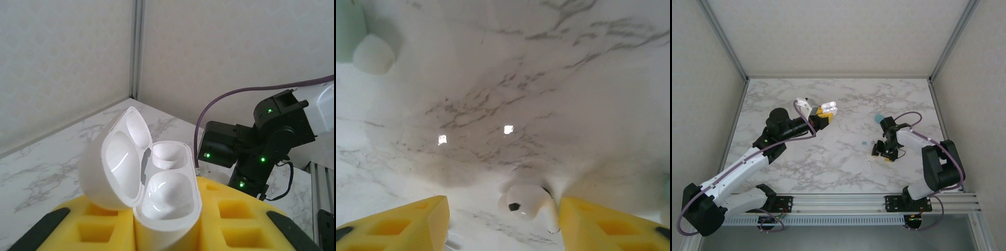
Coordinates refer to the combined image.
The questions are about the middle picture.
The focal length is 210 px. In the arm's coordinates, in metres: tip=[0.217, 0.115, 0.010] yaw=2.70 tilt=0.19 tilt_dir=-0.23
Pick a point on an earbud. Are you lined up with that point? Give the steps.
Earbud: pixel (523, 202)
Going straight down, the gripper lands at: (505, 197)
Error right in the image ≈ 0.009 m
Error up in the image ≈ 0.009 m (as if seen from straight overhead; perspective puts the point's pixel below the landing spot)
Image right, in the arm's axes = (cos(yaw), sin(yaw)) = (cos(2.70), sin(2.70)) = (-0.904, 0.427)
Image up, in the arm's axes = (-sin(yaw), cos(yaw)) = (-0.427, -0.904)
Move = error right × image right + error up × image up = 0.009 × (-0.904, 0.427) + 0.009 × (-0.427, -0.904) = (-0.012, -0.004) m
Target = tip + move = (0.217, 0.115) + (-0.012, -0.004) = (0.205, 0.111) m
Length of the move = √((-0.012)² + (-0.004)²) = 0.013 m
Lined up (within 0.02 m)? 0.013 < 0.02, so yes
